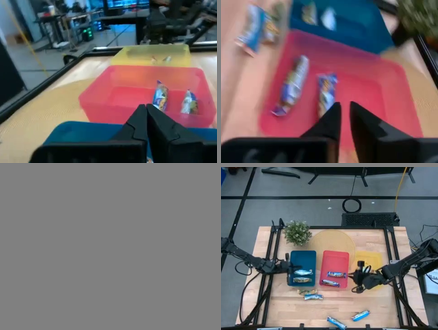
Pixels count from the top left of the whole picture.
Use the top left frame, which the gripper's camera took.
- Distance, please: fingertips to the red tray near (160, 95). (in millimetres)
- 259 mm
